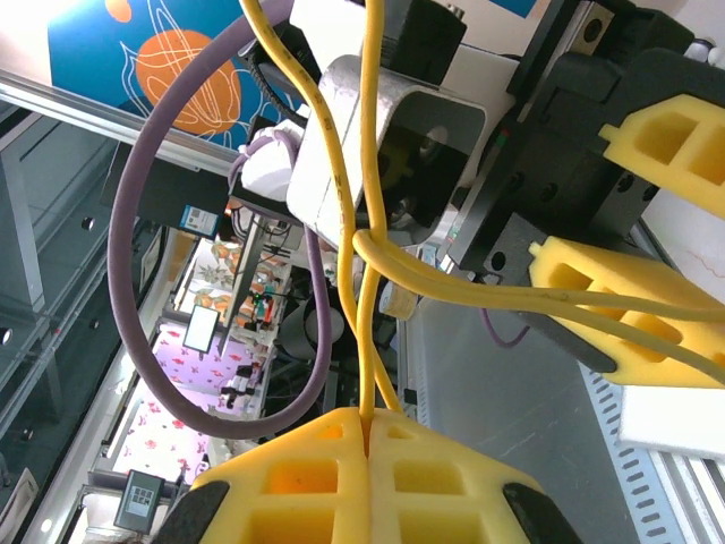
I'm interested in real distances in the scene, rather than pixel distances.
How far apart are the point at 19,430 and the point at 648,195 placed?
570.3cm

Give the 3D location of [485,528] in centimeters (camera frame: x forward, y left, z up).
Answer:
(5.8, -1.6, -3.4)

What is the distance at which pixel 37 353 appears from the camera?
14.493 feet

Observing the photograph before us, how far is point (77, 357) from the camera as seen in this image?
487.3 cm

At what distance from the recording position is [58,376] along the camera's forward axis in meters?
4.63

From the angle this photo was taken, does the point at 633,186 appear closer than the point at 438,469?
No

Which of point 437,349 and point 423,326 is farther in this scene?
point 423,326

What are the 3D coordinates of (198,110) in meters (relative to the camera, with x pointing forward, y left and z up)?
(0.705, 0.257, 0.257)

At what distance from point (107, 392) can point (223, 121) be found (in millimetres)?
4779

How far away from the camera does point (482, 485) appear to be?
0.06 metres

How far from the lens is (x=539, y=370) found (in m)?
0.55

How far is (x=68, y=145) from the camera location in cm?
452.7

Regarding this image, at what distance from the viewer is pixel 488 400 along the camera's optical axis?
627mm

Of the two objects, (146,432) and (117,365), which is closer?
(146,432)

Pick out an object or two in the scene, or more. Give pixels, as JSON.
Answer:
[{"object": "yellow cable", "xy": [372, 113]}]

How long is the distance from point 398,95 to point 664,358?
0.295 ft

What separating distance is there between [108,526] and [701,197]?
11.847 feet

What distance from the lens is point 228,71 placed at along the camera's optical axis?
0.66 meters
